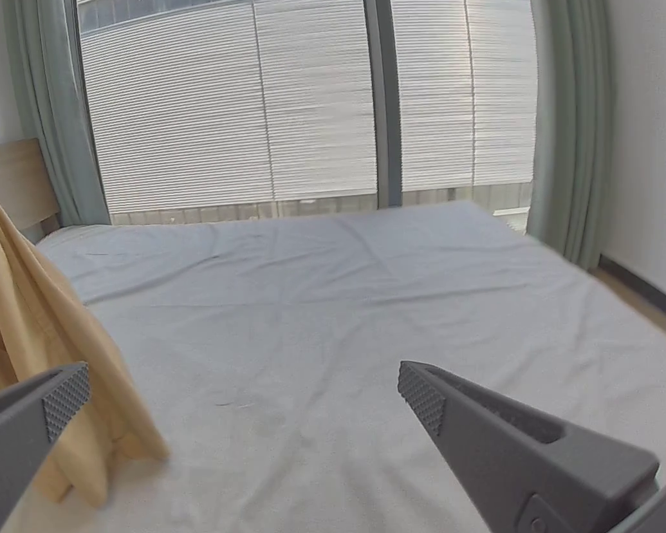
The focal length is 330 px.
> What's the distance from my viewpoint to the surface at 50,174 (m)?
1.152
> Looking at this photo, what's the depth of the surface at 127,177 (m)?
1.350
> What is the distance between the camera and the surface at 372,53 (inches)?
50.0
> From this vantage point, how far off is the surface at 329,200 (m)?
1.558
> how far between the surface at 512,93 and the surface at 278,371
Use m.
1.528
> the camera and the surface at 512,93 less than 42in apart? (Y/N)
N
